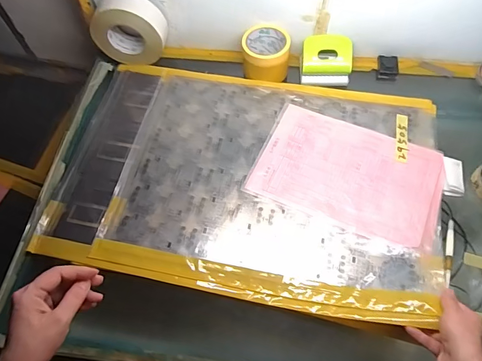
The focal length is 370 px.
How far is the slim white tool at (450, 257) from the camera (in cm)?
58.2
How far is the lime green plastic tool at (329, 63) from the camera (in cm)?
76.7
